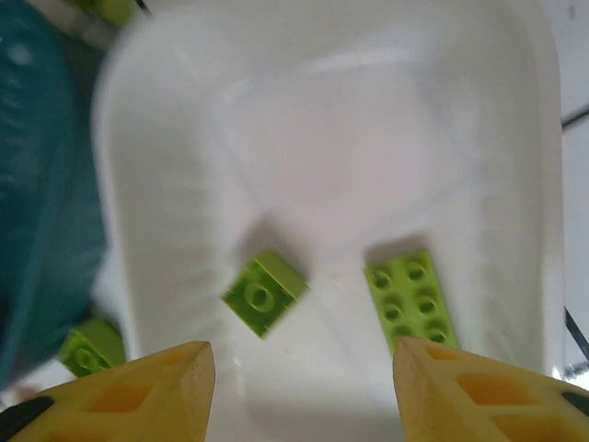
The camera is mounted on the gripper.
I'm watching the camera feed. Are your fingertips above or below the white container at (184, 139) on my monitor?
below

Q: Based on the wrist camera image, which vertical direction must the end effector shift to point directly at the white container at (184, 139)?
up

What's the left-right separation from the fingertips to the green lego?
13.2 cm left

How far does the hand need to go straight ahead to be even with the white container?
13.8 cm

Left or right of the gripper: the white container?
left

